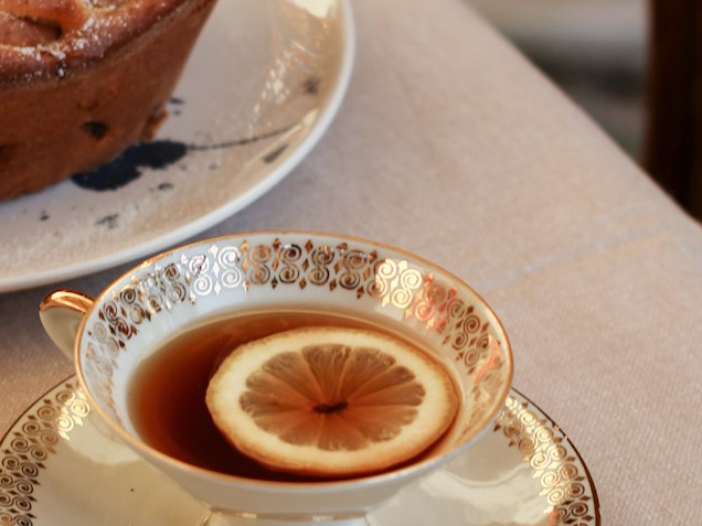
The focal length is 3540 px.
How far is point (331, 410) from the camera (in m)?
0.83
